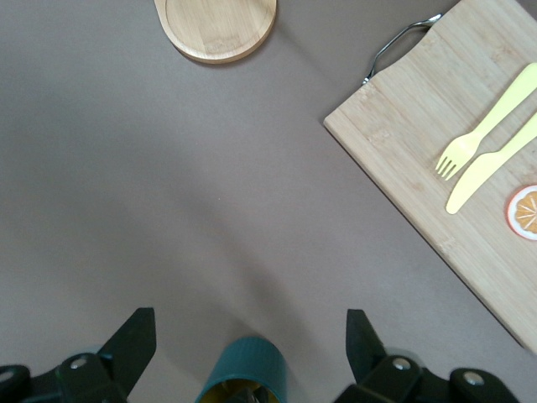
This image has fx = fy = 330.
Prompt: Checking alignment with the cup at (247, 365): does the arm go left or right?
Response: Left.

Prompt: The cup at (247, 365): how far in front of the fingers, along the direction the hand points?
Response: 11.5 cm.

